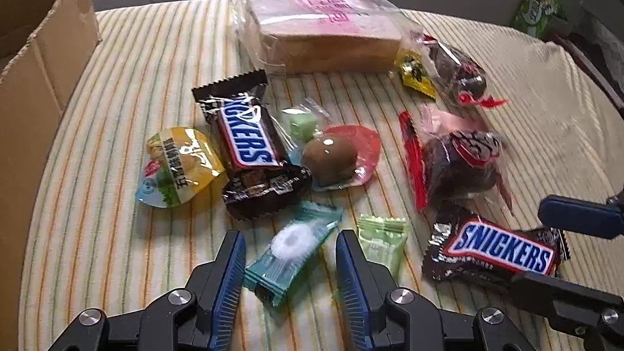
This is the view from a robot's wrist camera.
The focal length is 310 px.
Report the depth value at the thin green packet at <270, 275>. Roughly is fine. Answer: Approximately 11 cm.
